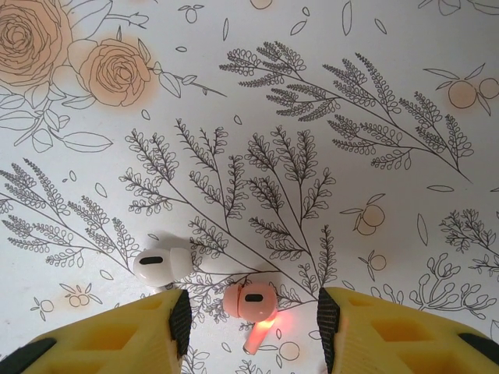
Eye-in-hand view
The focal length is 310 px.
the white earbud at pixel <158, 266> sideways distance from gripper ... Left by 0.037 meters
